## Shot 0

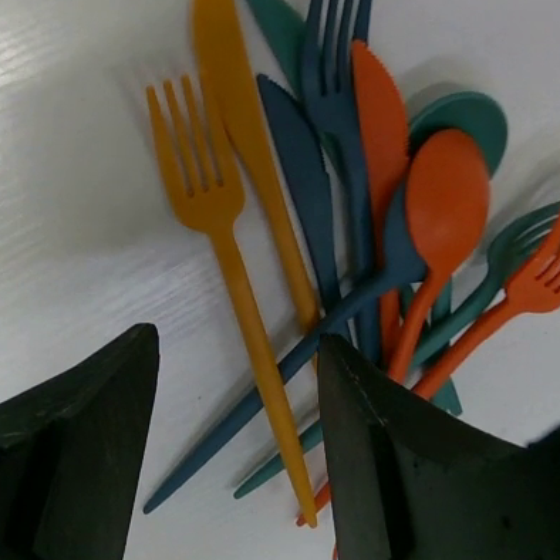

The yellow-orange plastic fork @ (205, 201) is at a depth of 17 centimetres.
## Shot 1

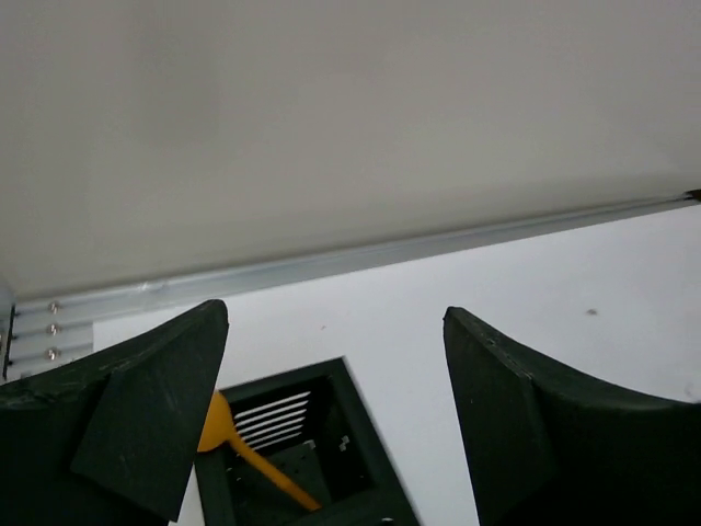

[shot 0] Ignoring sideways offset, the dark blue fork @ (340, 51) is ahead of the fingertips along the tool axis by 7 centimetres.
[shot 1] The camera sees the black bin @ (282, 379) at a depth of 28 centimetres.
